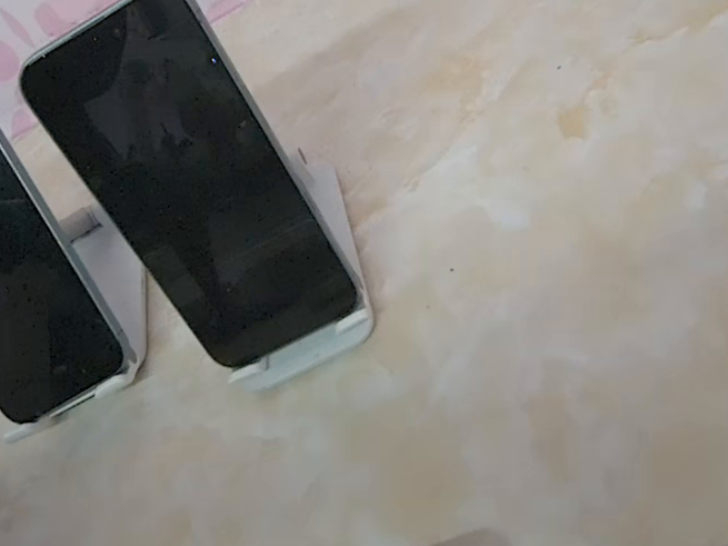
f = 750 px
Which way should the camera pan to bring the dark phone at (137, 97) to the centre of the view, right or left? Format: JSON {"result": "left"}
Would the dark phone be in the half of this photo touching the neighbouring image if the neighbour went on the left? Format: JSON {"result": "yes"}
